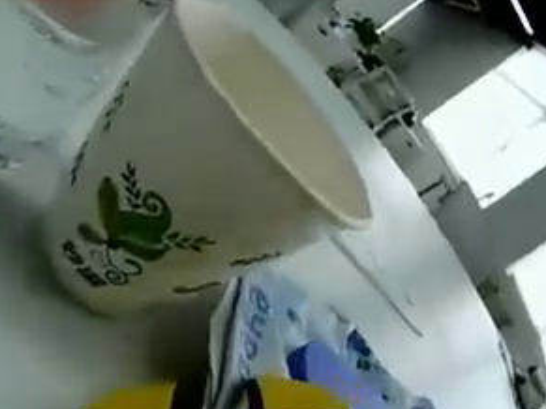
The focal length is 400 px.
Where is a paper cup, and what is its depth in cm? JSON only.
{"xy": [212, 169], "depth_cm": 7.4}
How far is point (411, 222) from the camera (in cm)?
64.8
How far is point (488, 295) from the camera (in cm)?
182.8
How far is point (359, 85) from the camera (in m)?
2.938
